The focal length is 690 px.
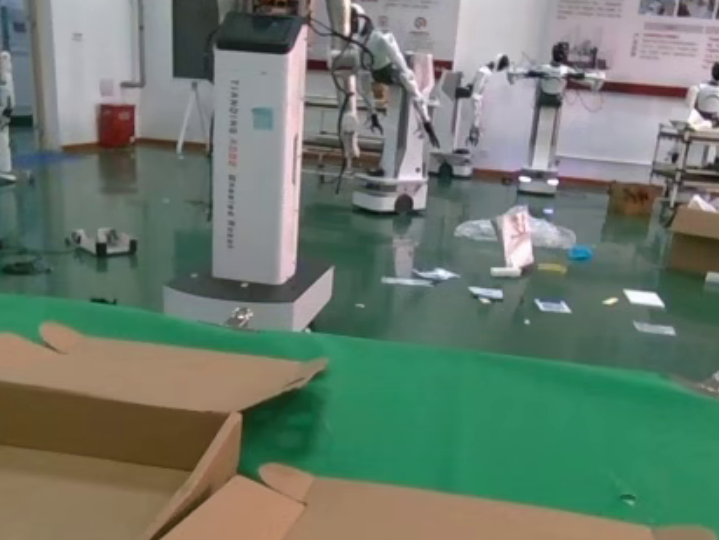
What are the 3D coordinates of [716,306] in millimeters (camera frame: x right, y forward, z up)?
(2052, 3879, -212)

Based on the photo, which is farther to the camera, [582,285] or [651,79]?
[651,79]

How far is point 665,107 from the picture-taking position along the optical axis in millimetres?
6507

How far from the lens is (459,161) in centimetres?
686.7

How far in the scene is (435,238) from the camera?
490.2cm

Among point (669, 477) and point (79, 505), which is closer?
point (79, 505)

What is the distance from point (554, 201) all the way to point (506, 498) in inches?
243.21

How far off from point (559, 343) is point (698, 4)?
4.69 metres

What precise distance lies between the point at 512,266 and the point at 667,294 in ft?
3.04

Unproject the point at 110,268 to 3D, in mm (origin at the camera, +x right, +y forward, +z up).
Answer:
(-1347, 3734, 4)

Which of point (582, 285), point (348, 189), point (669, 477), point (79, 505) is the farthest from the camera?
point (348, 189)

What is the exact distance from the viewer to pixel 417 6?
6693 mm

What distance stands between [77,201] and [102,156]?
2116mm

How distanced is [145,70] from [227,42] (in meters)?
5.25

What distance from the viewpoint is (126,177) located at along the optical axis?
241.69 inches

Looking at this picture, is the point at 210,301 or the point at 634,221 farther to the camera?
the point at 634,221

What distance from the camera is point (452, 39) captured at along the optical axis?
6737 mm

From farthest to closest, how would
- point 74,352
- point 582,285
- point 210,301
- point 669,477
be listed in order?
point 582,285, point 210,301, point 74,352, point 669,477

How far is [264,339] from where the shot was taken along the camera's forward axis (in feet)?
2.53

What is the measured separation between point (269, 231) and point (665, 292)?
260.1 cm

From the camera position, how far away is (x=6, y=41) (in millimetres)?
6300

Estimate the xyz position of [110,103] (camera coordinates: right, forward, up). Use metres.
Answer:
(-2.495, 7.047, 1.652)

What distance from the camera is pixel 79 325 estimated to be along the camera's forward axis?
77.3 centimetres
